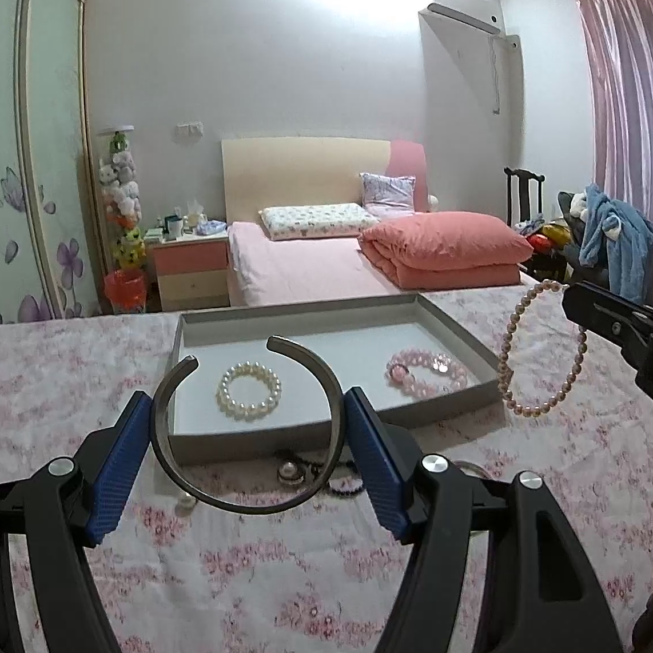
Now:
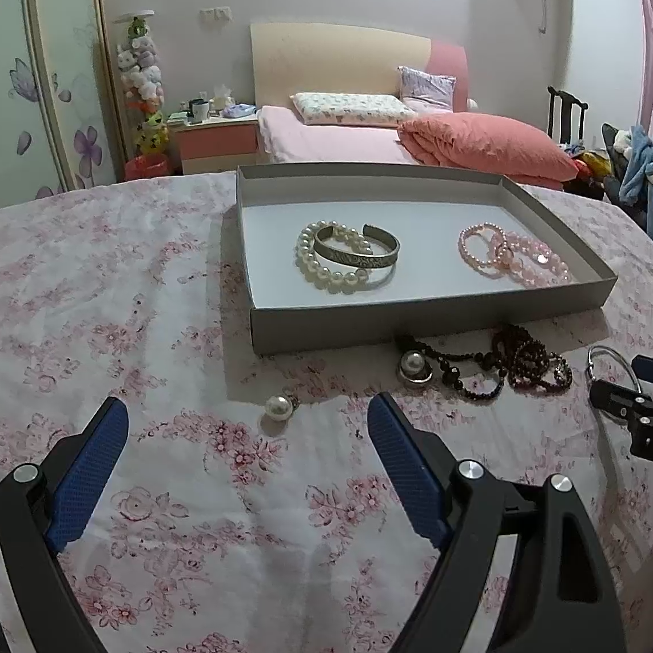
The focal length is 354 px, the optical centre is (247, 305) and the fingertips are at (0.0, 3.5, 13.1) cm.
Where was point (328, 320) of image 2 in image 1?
[225, 442]
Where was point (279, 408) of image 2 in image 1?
[185, 499]
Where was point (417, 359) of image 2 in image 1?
[290, 467]
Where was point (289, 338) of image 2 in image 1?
[198, 454]
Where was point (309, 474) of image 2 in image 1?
[203, 542]
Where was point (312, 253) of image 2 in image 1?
[227, 389]
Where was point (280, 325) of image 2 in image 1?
[190, 445]
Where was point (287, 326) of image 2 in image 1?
[195, 446]
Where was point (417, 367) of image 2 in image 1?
[290, 473]
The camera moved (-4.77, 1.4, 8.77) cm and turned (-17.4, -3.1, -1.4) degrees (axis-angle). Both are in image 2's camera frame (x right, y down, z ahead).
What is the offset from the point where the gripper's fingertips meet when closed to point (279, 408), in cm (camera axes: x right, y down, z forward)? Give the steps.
Same point in image 1: (185, 499)
Lens distortion: too large to triangulate
Depth by eye: about 16.2 cm
Right of the camera: about 1.5 cm
Down from the camera: about 4.9 cm
Offset = (right, down, depth) - fingertips = (1.5, 4.9, 16.2) - (0.0, 3.5, 13.1) = (1.5, 1.4, 3.1) cm
If I closed now, would that point be between the fingertips? no
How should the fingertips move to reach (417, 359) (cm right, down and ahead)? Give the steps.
Same point in image 1: (290, 467)
Lens distortion: too large to triangulate
Depth by eye: about 17.1 cm
Right of the camera: about 9.0 cm
Down from the camera: about 2.9 cm
Offset = (right, down, depth) - fingertips = (9.0, 2.9, 17.1) - (0.0, 3.5, 13.1) = (9.0, -0.6, 4.0) cm
If I closed now, would that point be between the fingertips? no
